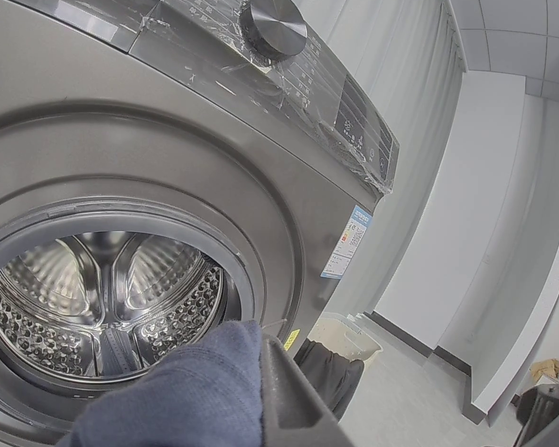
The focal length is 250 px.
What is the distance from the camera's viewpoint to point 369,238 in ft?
5.555

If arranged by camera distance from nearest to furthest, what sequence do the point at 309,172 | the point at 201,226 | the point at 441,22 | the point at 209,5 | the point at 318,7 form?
1. the point at 209,5
2. the point at 201,226
3. the point at 309,172
4. the point at 318,7
5. the point at 441,22

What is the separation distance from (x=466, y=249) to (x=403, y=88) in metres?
1.505

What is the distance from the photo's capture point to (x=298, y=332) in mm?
370

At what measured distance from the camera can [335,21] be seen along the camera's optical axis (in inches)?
33.92

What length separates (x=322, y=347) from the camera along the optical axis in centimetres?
64.2

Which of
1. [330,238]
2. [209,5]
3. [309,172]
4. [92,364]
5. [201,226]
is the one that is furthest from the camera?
[92,364]

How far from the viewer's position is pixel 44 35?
77 mm

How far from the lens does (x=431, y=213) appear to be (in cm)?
219.2

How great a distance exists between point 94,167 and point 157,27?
10.2 cm

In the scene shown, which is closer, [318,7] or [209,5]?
[209,5]

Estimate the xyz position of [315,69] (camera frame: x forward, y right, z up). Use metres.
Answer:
(0.205, 0.037, 0.143)

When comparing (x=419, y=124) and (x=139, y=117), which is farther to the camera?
(x=419, y=124)

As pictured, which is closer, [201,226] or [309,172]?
[201,226]

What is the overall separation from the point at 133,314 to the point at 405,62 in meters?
1.832

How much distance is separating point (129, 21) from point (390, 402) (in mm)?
1596

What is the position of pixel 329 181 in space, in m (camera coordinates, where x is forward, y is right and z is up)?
(0.274, 0.056, 0.047)

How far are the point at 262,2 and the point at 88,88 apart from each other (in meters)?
0.135

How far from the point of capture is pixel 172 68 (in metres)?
0.133

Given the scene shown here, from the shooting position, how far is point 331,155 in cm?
26.1

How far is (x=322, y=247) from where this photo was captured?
0.317 meters

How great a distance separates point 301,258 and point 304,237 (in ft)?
0.098

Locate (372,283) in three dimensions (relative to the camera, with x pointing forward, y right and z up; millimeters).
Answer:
(2139, 832, -536)
